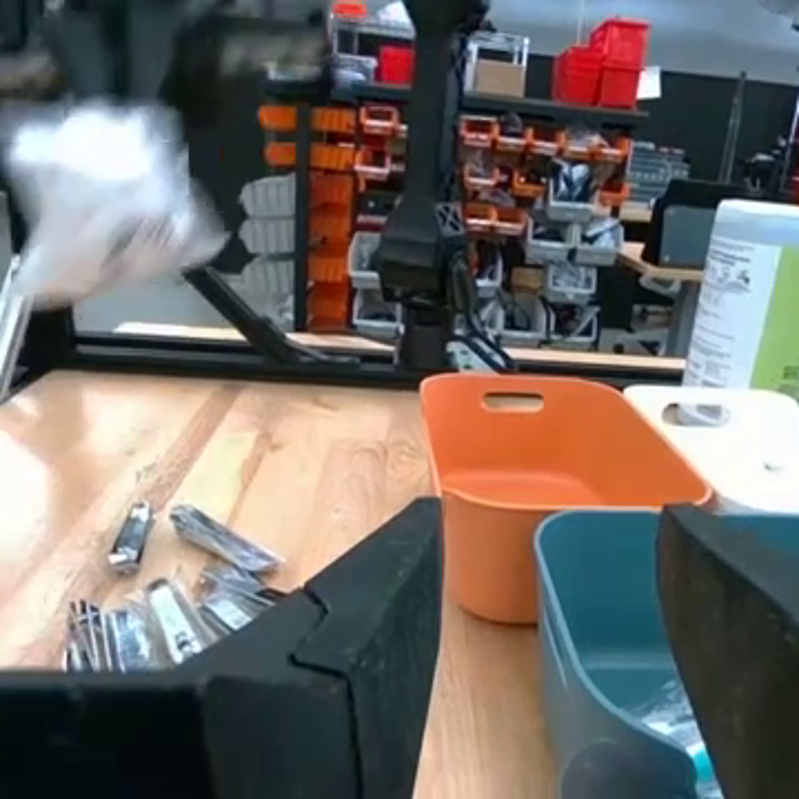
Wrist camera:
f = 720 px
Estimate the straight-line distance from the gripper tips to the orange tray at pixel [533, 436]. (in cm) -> Distance is 43.7 centimetres.
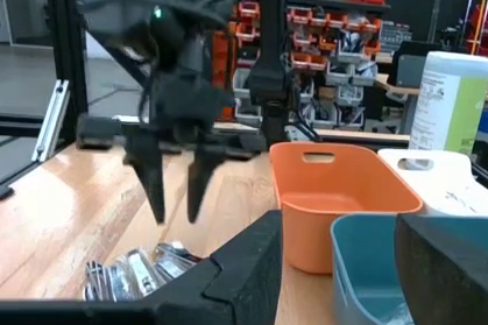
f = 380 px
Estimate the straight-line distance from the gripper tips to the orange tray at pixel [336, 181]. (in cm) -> Distance is 44.0 centimetres.
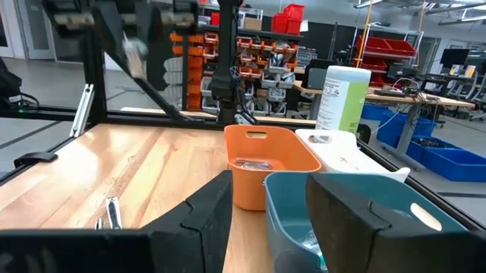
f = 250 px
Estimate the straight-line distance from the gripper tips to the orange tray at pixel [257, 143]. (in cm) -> Distance is 43.1 centimetres.
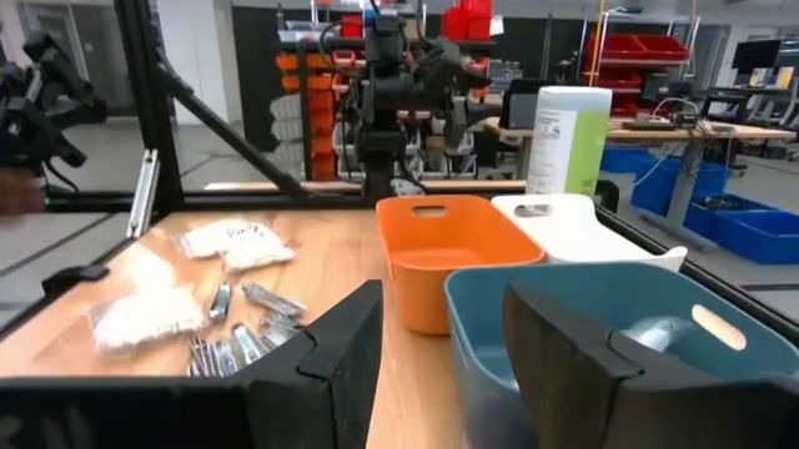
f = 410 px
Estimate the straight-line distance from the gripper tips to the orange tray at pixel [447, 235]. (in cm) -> Distance is 43.2 centimetres.
